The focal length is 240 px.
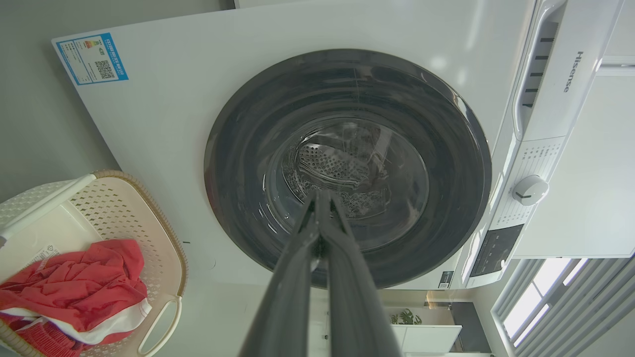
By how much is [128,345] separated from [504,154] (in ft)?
2.356

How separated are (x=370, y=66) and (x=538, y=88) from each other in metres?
0.261

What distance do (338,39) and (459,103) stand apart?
0.611 ft

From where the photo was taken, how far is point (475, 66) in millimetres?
313

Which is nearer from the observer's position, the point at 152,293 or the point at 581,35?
the point at 581,35

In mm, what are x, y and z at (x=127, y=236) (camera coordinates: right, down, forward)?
(-350, 86, 429)

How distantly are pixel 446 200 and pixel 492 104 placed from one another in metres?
0.157

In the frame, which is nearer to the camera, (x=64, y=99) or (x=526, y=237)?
(x=64, y=99)

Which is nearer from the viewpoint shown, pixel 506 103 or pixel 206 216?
pixel 506 103

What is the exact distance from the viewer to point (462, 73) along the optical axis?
319 mm

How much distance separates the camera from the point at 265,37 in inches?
12.66

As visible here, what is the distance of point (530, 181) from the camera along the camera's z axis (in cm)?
42.1

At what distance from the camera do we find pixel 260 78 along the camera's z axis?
0.336 metres

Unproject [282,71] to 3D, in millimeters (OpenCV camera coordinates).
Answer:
(-49, -162, 327)

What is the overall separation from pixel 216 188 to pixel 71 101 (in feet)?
1.001

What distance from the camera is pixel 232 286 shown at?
62.2 cm

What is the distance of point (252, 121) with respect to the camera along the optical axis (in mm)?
359

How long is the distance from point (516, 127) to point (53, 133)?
757 millimetres

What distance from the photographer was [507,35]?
0.291 meters

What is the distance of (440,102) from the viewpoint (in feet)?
1.060

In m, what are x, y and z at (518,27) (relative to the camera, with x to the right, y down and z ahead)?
(0.251, -0.205, 0.286)
